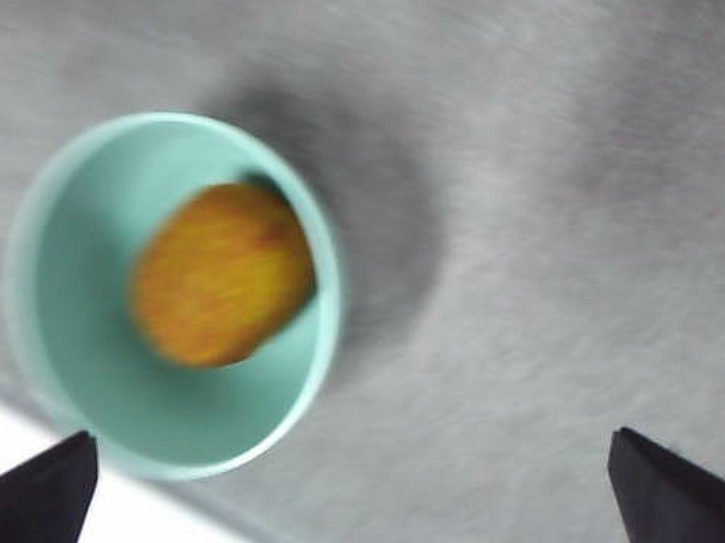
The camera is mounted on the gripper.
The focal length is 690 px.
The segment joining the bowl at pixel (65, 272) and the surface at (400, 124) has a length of 13.6 centimetres.
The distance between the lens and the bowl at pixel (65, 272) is 26.0 centimetres.
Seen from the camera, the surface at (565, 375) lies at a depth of 24.6 centimetres.
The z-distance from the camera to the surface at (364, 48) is 25.9 centimetres.
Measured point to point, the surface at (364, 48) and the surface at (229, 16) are 5.8 centimetres apart.
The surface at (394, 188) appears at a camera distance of 26.0 centimetres.
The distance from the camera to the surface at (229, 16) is 27.5 centimetres.
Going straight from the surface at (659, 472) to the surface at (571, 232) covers 14.7 centimetres.
